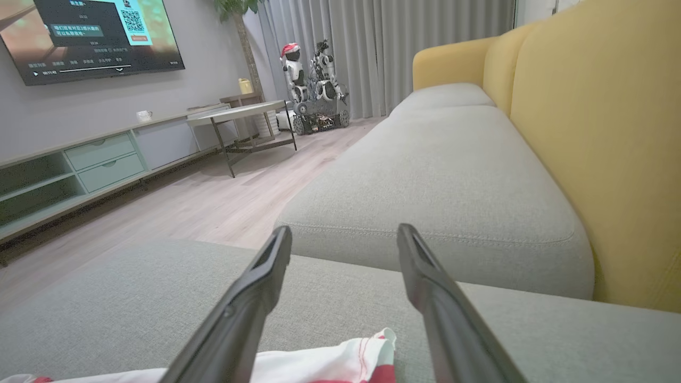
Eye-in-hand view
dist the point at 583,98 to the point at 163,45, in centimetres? ~297.8 cm
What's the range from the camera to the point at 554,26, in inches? 26.5 in.
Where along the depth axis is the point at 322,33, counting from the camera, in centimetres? The depth is 324.9 cm.
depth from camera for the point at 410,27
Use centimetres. Close to 291.4 cm.
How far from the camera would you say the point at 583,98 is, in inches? Estimated at 17.9 in.
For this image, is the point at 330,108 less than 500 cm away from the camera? Yes.
